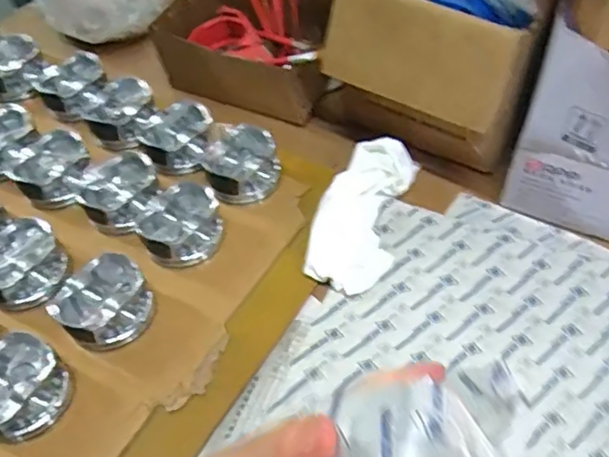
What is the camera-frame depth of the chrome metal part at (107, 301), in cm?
53.9
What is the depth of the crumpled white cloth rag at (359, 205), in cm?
61.4
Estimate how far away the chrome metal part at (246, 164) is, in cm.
64.6
